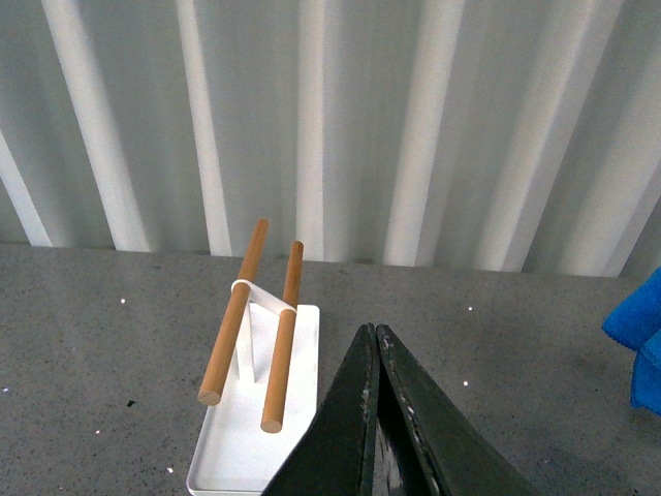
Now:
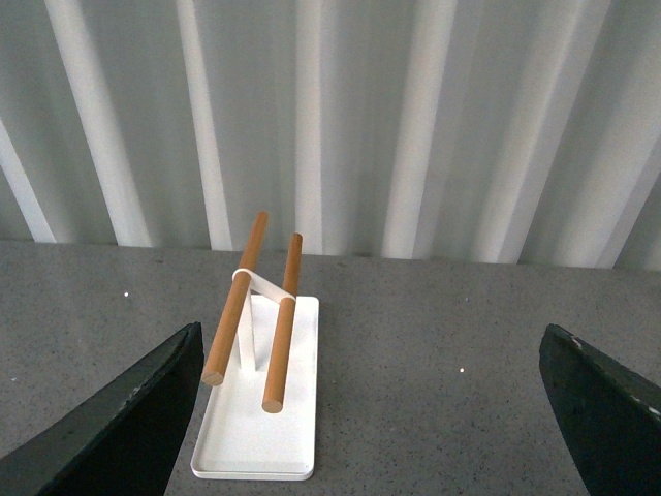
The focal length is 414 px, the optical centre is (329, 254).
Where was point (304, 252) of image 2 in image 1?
[304, 259]
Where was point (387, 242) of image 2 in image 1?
[390, 248]
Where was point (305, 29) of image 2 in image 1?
[308, 32]
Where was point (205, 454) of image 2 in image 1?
[201, 471]
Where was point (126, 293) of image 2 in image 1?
[123, 300]
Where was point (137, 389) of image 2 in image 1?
on the gripper
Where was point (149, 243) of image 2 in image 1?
[147, 248]
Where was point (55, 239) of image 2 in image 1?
[51, 243]
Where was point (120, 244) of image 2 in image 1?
[117, 248]
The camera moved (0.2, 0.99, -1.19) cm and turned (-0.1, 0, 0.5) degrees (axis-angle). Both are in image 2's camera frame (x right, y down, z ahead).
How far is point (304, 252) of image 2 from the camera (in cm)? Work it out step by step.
Match in image 1: (304, 259)
Lens distortion: small
With the camera's turn undone = (304, 259) rotated by (0.1, 0, -0.5) degrees = (304, 258)
Parallax in y = 258 − 252 = 6 px, too small to triangulate
Depth by eye ≈ 69.8 cm
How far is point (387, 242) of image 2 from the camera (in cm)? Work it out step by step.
Match in image 1: (390, 248)
Lens distortion: small
With the camera's turn undone = (390, 248) rotated by (0.1, 0, -0.5) degrees = (390, 247)
Parallax in y = 247 − 242 = 5 px, too small to triangulate
Depth by eye ≈ 68.8 cm
